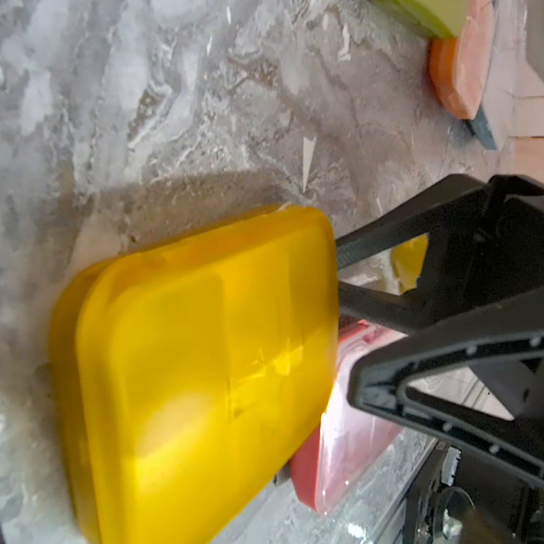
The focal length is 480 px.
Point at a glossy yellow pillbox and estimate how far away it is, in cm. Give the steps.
Pixel: (194, 327)
Endpoints: (183, 236), (224, 526)
Apparent span = √((224 − 183)² + (526 − 236)²) = 293 px
Actual span ≈ 7.0 cm
Depth = focal length × actual span ÷ apparent span = 480 × 7.0 ÷ 293 = 11.5 cm
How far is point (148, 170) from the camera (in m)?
0.117
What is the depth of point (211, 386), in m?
0.113
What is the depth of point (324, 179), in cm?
19.2
